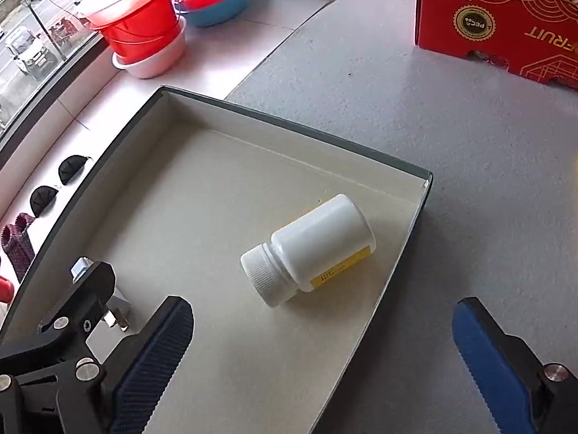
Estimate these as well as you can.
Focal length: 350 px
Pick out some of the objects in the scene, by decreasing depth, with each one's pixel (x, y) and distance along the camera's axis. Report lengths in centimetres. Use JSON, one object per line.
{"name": "red bucket", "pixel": [132, 49], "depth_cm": 102.4}
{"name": "sunglasses", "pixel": [42, 197], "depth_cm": 67.0}
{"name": "white pill bottle", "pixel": [306, 254], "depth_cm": 15.8}

